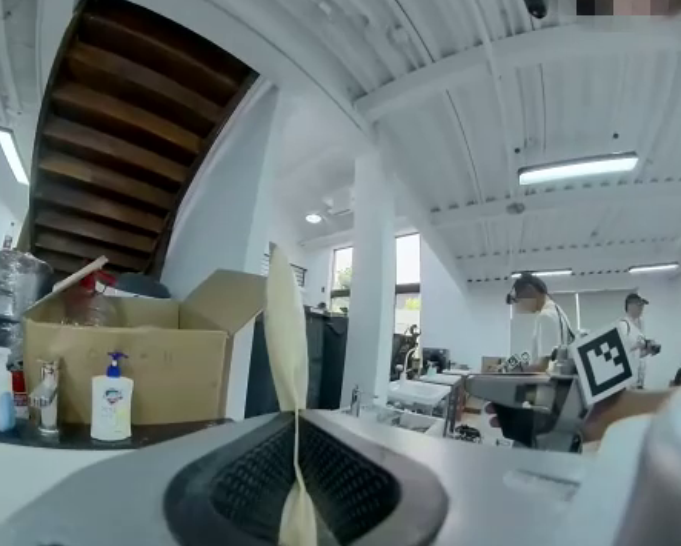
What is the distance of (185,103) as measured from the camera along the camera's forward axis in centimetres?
116.3

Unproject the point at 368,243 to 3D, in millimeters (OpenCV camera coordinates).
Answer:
(195, -205, 1659)

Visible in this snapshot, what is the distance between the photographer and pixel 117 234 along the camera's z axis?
1490 mm

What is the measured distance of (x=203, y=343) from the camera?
20.61 inches

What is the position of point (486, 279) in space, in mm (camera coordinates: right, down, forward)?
(3633, 83, 5569)

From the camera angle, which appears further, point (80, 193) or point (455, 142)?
point (455, 142)

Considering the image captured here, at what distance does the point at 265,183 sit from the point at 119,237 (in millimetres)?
1635

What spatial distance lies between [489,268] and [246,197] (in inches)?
201.35

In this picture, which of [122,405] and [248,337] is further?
[248,337]

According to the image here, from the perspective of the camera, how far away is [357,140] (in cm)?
174.2

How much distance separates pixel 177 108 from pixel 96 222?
1237mm

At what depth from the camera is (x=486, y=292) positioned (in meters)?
5.545

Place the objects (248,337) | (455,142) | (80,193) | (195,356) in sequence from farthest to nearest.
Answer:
(455,142) > (80,193) > (248,337) > (195,356)

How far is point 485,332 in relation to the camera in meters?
5.328

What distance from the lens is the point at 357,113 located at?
159.0 cm

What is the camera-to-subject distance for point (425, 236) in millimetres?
3299

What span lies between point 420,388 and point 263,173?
201.5 centimetres

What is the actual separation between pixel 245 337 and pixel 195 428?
463 mm

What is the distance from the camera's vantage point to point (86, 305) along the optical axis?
1.596 ft

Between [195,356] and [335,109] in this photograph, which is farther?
[335,109]

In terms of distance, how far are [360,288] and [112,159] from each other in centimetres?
204.2

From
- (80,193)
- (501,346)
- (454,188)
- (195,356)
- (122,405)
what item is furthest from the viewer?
(501,346)

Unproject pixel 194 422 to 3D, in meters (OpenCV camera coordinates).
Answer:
(-0.395, 0.420, 0.483)
